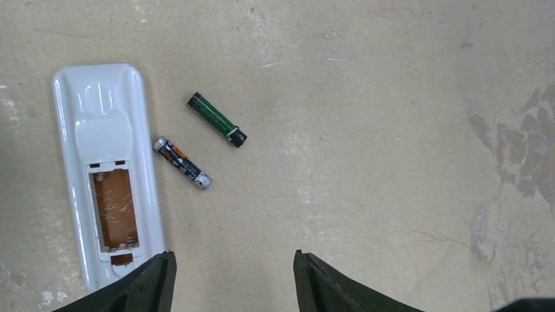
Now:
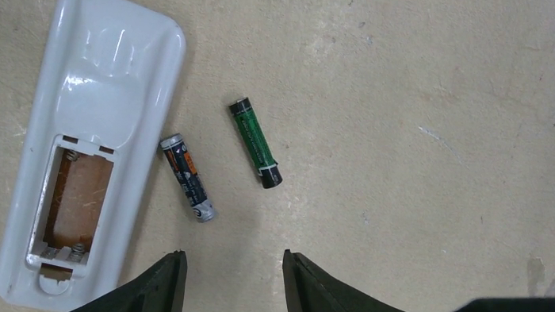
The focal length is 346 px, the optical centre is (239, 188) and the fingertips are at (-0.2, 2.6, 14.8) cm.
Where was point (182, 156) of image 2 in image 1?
[171, 149]
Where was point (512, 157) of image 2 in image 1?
[411, 49]
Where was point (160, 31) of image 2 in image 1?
[121, 74]
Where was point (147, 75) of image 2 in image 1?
[125, 104]
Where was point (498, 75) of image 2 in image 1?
out of view
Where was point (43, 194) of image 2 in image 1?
[92, 210]
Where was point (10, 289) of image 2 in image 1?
[97, 284]
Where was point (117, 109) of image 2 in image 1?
[116, 133]
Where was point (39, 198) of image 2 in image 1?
[91, 214]
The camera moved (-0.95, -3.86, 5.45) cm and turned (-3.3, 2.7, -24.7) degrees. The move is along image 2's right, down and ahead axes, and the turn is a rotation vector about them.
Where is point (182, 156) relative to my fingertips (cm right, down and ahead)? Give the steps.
In image 1: (171, 149)
Lens distortion: small
Without the rotation = (171, 149) rotated by (3.3, -2.7, 24.7) degrees = (181, 100)
Parallax in y = 100 − 156 = -56 px
Pixels from centre = 100 − 188 = -88 px
Depth = (focal length × move down − pixels from centre × move ahead) ÷ parallax = (346 × (-3.86) − (-88) × 5.45) ÷ (-56) = (-1335.56 − (-479.6)) ÷ (-56) = -855.96 ÷ (-56) = 15.3 cm
Right of the camera = (x − centre x) × depth ÷ focal length = (182 − 239) × 15.3 ÷ 346 = -2.5 cm
Down from the camera = (y − centre y) × depth ÷ focal length = (156 − 188) × 15.3 ÷ 346 = -1.4 cm
Offset = (right, down, depth) − fingertips = (-2.5, -1.4, 15.3) − (-0.2, 2.6, 14.8) = (-2.3, -4.0, 0.5) cm
Is that point where the fingertips would close? no
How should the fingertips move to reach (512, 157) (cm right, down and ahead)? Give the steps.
In image 1: (411, 49)
Lens distortion: small
Without the rotation = (411, 49) rotated by (3.3, -2.7, 24.7) degrees = (440, 111)
Parallax in x = 440 − 512 = -72 px
Pixels from centre = 440 − 239 = 201 px
Depth = (focal length × move right − pixels from centre × move ahead) ÷ parallax = (346 × (-0.95) − 201 × 5.45) ÷ (-72) = (-328.7 − 1095.45) ÷ (-72) = -1424.15 ÷ (-72) = 19.8 cm
Right of the camera ≈ 15.9 cm
Down from the camera ≈ -1.8 cm
Offset = (right, down, depth) − fingertips = (15.9, -1.8, 19.8) − (-0.2, 2.6, 14.8) = (16.1, -4.4, 5.0) cm
Is that point where the fingertips would close? no
